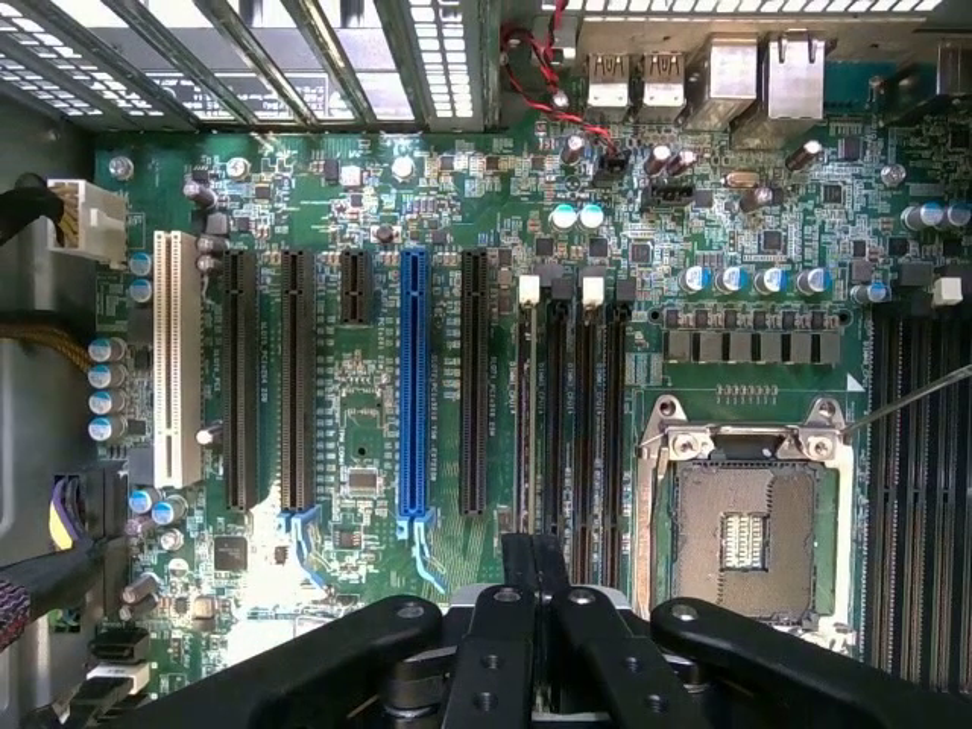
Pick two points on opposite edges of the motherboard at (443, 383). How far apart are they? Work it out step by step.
Physical size ≈ 26.5 cm
Opposite edges: (124, 402), (870, 358)
Apparent size = sqrt((870 - 124)^2 + (402 - 358)^2) = 747 px
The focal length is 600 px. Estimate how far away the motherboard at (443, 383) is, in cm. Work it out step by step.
Distance from the camera = focal length * physical size / apparent size = 600 * 26.5 / 747 = 21.3 cm
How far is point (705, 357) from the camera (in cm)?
20.5
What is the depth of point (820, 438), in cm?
20.4
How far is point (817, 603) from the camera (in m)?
0.21
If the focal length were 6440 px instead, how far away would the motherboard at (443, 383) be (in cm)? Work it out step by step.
Distance from the camera = focal length * physical size / apparent size = 6440 * 26.5 / 747 = 228.5 cm
